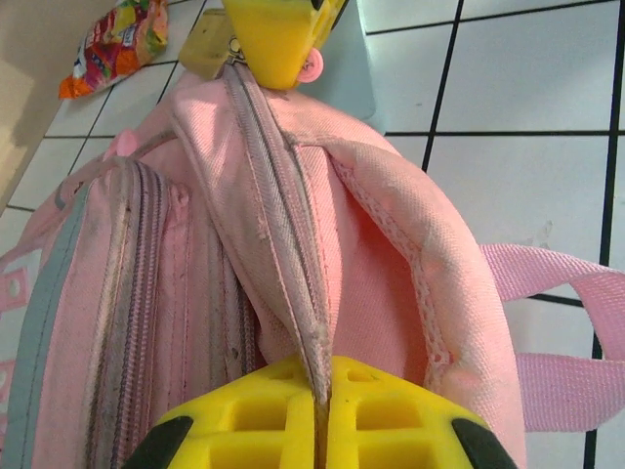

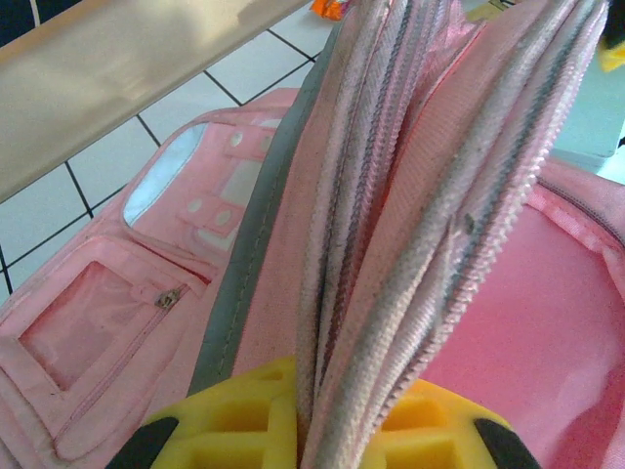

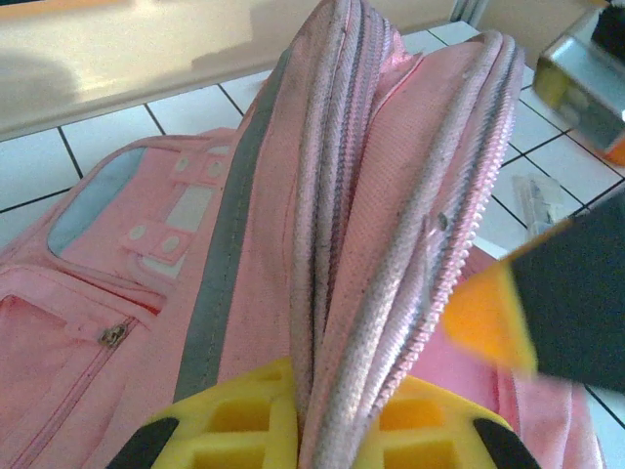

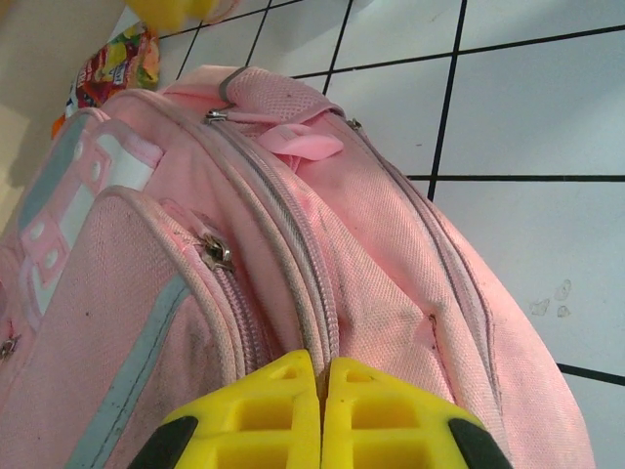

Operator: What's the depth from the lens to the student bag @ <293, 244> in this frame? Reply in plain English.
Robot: The student bag @ <293, 244> has a depth from the camera of 11.4 centimeters.
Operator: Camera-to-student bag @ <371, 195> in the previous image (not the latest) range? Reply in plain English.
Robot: The depth at the student bag @ <371, 195> in the previous image (not the latest) is 7.2 centimeters.
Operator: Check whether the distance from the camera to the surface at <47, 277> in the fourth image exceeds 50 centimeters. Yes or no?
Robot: no
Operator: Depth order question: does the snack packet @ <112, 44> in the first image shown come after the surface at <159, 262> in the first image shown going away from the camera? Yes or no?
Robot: yes
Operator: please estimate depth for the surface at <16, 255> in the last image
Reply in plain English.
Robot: The camera is separated from the surface at <16, 255> in the last image by 25.0 centimeters.
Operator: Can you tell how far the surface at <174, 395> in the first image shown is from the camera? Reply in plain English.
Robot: The distance from the camera to the surface at <174, 395> in the first image shown is 10.6 centimeters.
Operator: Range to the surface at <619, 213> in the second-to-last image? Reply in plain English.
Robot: Relative to the camera, the surface at <619, 213> in the second-to-last image sits at a depth of 9.8 centimeters.
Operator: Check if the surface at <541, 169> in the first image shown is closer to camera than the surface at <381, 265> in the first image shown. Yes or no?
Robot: no
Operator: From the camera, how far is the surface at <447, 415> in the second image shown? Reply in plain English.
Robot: The distance between the lens and the surface at <447, 415> in the second image shown is 6.6 centimeters.
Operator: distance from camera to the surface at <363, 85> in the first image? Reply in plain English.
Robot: Seen from the camera, the surface at <363, 85> in the first image lies at a depth of 27.3 centimeters.
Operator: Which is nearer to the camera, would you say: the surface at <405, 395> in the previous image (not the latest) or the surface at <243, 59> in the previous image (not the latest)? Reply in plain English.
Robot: In the comparison between the surface at <405, 395> in the previous image (not the latest) and the surface at <243, 59> in the previous image (not the latest), the closer to the camera is the surface at <405, 395> in the previous image (not the latest).
